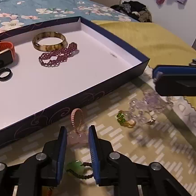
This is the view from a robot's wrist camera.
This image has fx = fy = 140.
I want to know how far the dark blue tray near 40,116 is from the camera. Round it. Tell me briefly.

Somewhere near 11 centimetres.

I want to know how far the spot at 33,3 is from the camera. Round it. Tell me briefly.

Somewhere near 72 centimetres.

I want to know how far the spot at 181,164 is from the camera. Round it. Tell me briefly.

Somewhere near 13 centimetres.

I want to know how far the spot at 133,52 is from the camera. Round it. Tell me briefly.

Somewhere near 22 centimetres.

